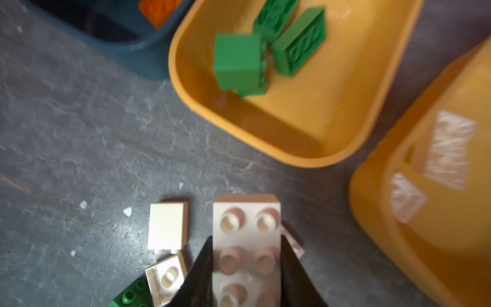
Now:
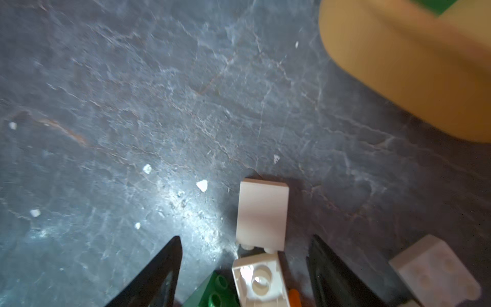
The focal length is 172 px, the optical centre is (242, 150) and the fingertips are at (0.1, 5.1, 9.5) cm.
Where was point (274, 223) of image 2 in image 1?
[174, 232]
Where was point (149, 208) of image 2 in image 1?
[84, 237]
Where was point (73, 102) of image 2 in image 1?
[21, 158]
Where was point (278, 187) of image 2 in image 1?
[176, 204]
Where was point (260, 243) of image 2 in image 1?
[165, 247]
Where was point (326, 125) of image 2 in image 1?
[212, 158]
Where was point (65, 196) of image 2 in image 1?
[5, 239]
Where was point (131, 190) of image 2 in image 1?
[69, 224]
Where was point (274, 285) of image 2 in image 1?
[179, 278]
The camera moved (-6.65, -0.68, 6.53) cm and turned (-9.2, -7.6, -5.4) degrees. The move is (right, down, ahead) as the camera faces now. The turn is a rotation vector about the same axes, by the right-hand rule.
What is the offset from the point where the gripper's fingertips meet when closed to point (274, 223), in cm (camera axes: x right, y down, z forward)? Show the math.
Same point in image 1: (174, 232)
Lens distortion: small
Corrected for the turn = (174, 232) rotated by (9.2, 7.6, 5.4) degrees = (197, 193)
Parallax in x = 197 − 274 = -77 px
Pixels from centre = 197 − 242 = -45 px
Depth = (focal length × move right − pixels from centre × move ahead) ÷ parallax = (172 × (-6.65) − (-45) × 6.53) ÷ (-77) = (-1143.8 − (-293.85)) ÷ (-77) = -849.95 ÷ (-77) = 11.0 cm
Right of the camera ≈ 2.0 cm
Down from the camera ≈ 4.4 cm
Offset = (right, down, depth) − fingertips = (2.0, 4.4, 11.0) − (0.1, 5.1, 9.5) = (1.9, -0.7, 1.5) cm
If I closed now, would that point be between the fingertips? no
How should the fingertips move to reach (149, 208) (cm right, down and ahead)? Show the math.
Same point in image 1: (84, 237)
Lens distortion: small
Corrected for the turn = (84, 237) rotated by (9.2, 7.6, 5.4) degrees = (124, 186)
Parallax in x = 124 − 149 = -25 px
Pixels from centre = 124 − 242 = -118 px
Depth = (focal length × move right − pixels from centre × move ahead) ÷ parallax = (172 × (-6.65) − (-118) × 6.53) ÷ (-25) = (-1143.8 − (-770.54)) ÷ (-25) = -373.26 ÷ (-25) = 14.9 cm
Right of the camera ≈ -8.0 cm
Down from the camera ≈ 4.7 cm
Offset = (right, down, depth) − fingertips = (-8.0, 4.7, 14.9) − (0.1, 5.1, 9.5) = (-8.1, -0.4, 5.4) cm
If I closed now, would that point be between the fingertips? no
